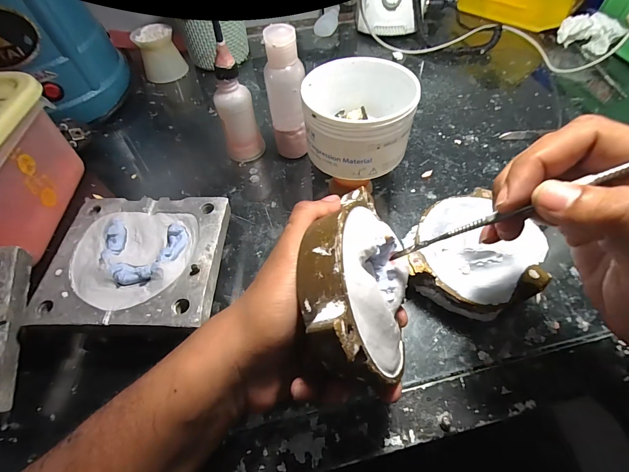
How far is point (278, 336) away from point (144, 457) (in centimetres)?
8.1

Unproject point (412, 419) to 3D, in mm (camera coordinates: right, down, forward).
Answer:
(67, 124, 212)

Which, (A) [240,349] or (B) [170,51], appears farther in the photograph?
(B) [170,51]

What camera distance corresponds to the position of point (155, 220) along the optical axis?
0.264 meters

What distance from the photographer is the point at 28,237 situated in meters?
0.270

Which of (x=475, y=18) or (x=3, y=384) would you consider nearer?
(x=3, y=384)

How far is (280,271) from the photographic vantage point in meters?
0.169

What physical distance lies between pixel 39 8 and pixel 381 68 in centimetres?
35.5

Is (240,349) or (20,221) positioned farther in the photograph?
(20,221)

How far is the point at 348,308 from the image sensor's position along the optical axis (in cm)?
14.1

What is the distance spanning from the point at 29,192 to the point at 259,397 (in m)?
0.268

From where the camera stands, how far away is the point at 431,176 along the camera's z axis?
33.2 centimetres

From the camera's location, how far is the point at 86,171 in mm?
351

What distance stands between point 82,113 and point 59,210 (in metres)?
0.130

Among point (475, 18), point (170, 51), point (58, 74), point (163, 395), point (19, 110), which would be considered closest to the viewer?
point (163, 395)

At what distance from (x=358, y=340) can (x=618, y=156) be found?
134mm

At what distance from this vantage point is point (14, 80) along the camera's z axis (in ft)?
0.879

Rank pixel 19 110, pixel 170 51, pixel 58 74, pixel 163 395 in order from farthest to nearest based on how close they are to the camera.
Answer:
pixel 170 51 → pixel 58 74 → pixel 19 110 → pixel 163 395

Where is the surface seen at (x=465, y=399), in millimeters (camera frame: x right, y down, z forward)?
(105, 114, 218)

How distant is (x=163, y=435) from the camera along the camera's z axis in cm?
14.5

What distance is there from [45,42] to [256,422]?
428 mm

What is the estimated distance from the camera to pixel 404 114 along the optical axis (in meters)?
0.230

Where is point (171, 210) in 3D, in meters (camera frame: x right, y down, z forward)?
(-0.121, -0.021, 0.265)
